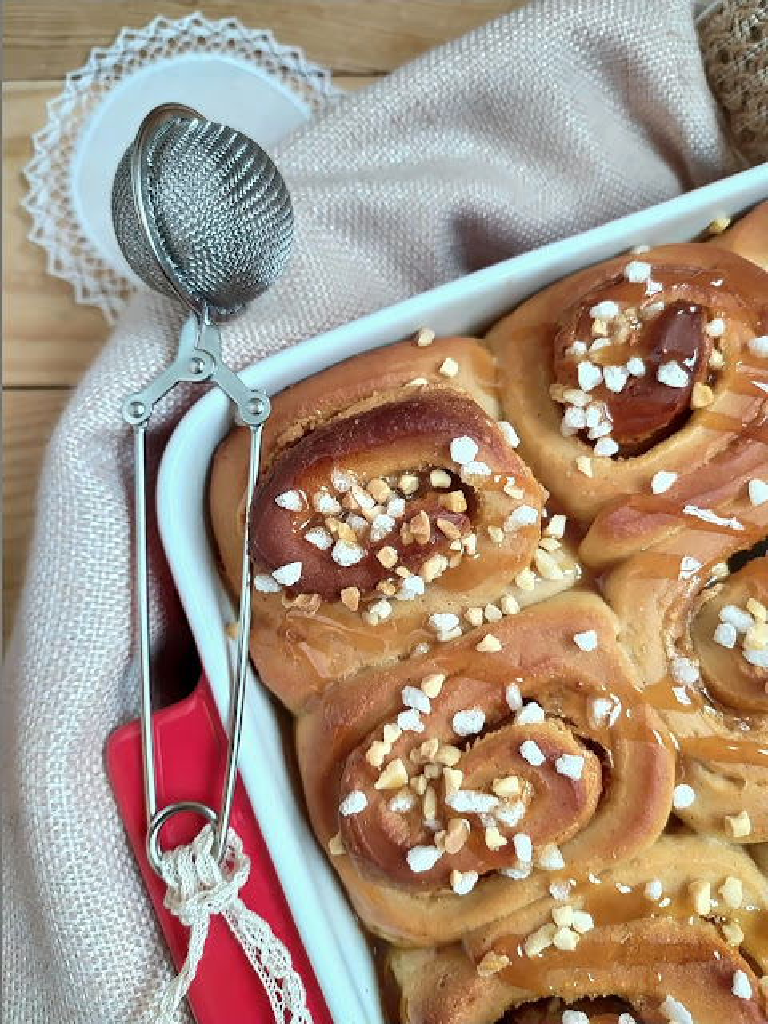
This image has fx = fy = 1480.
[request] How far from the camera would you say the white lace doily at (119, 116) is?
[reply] ~40.4 cm
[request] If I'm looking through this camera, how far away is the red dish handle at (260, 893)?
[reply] ~32.8 cm
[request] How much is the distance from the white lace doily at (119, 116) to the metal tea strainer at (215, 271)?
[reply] ~9.2 cm
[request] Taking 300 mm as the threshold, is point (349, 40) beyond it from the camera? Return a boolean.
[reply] True
